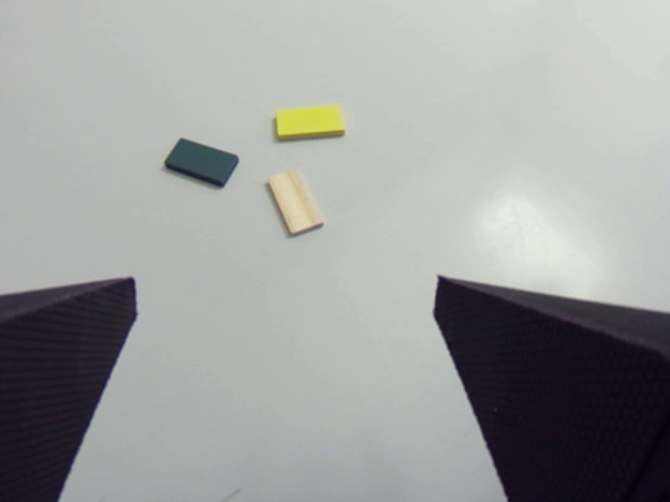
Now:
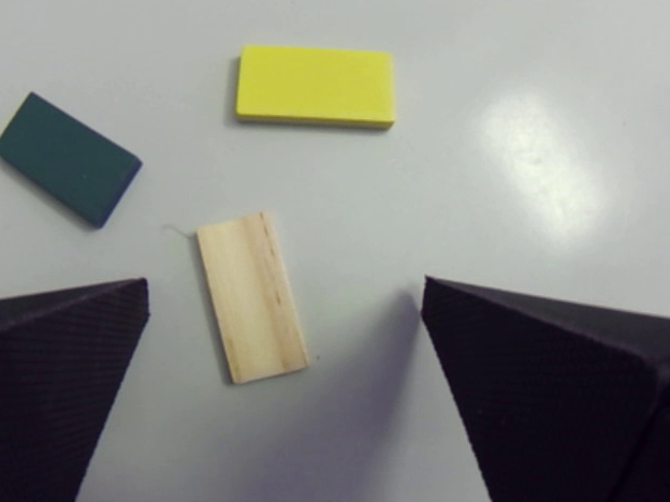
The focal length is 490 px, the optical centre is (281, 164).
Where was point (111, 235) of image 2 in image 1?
[227, 189]
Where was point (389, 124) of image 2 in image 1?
[343, 131]
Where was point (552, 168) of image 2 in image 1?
[426, 138]
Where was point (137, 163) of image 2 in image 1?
[237, 158]
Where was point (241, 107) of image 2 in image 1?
[279, 133]
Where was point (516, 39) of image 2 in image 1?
[402, 90]
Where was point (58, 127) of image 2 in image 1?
[198, 149]
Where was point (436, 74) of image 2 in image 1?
[363, 111]
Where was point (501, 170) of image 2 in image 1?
[399, 142]
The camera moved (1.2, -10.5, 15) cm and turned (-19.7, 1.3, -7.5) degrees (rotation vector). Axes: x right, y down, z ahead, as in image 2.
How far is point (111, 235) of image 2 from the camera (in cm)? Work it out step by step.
Match in image 1: (227, 189)
Lens distortion: too large to triangulate
Depth ≈ 12.2 cm
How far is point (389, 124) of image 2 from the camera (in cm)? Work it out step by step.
Match in image 1: (343, 131)
Lens distortion: small
Corrected for the turn = (343, 131) rotated by (19.7, -1.3, 7.5) degrees = (352, -40)
Parallax in y = -40 - 124 = -164 px
Pixels from centre = -40 - 164 = -204 px
Depth = (focal length · move down - pixels from centre · move ahead) / parallax = (490 · (-10.5) - (-204) · 15) / (-164) = (-5145 - (-3060)) / (-164) = -2085 / (-164) = 12.7 cm
